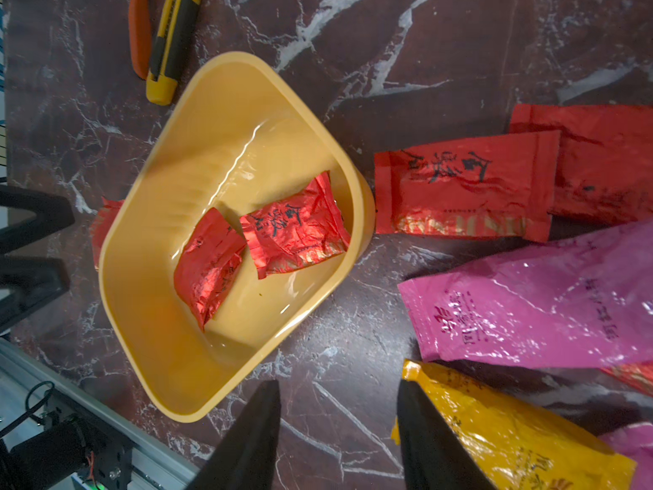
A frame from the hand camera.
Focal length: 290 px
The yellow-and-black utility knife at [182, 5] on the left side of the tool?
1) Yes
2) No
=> 1
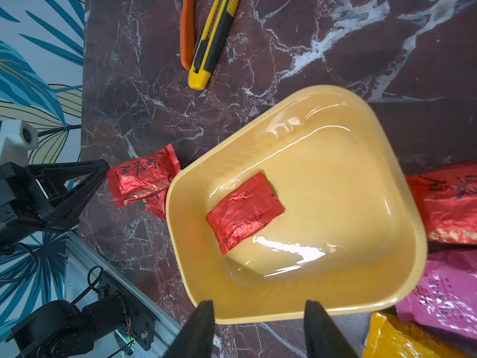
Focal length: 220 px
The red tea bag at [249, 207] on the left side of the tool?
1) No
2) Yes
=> 2
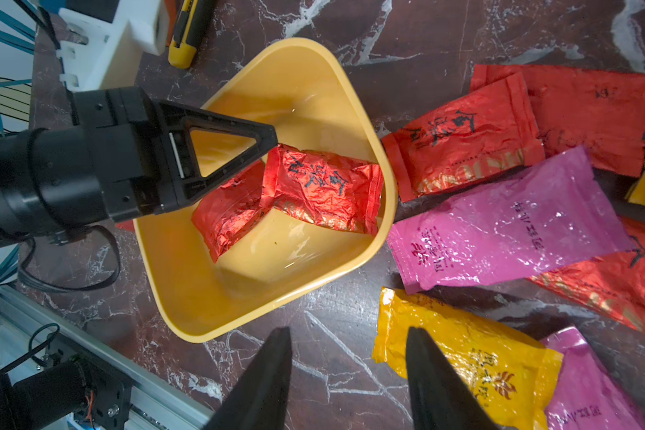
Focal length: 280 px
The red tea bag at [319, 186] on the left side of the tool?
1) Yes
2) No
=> 1
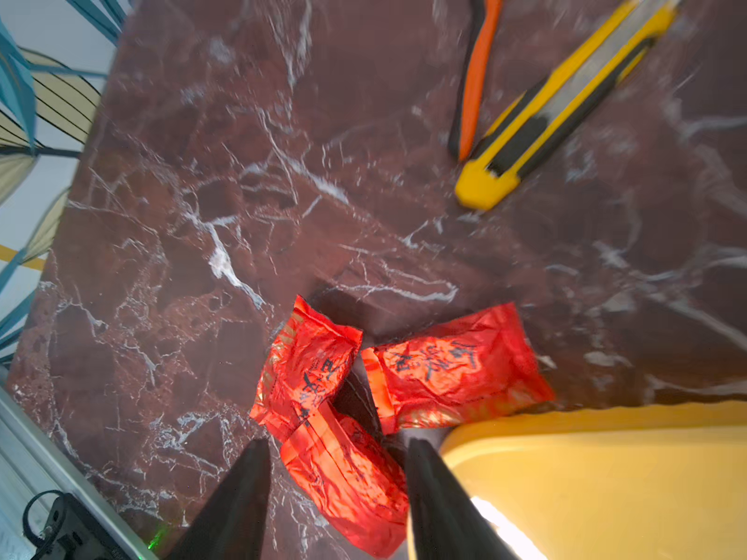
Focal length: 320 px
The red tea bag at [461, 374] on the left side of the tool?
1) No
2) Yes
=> 1
